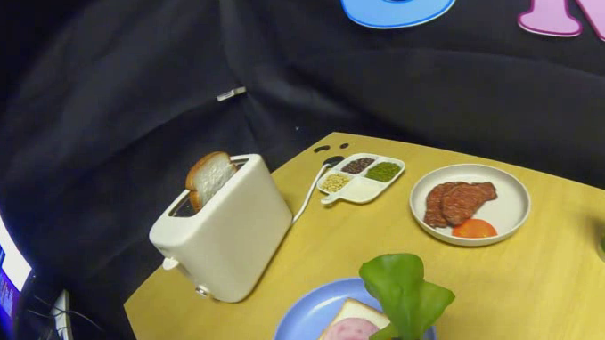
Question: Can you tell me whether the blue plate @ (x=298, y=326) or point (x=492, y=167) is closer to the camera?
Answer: The blue plate @ (x=298, y=326) is closer.

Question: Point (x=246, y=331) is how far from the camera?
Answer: Depth: 36.8 centimeters.

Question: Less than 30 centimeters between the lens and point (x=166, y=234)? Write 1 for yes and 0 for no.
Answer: 0

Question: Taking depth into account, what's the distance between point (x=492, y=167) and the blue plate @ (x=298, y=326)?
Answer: Close to 44.8 centimeters.

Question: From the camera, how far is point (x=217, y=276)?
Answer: Around 38.7 centimeters.

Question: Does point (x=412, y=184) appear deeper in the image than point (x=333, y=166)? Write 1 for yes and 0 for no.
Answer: 0

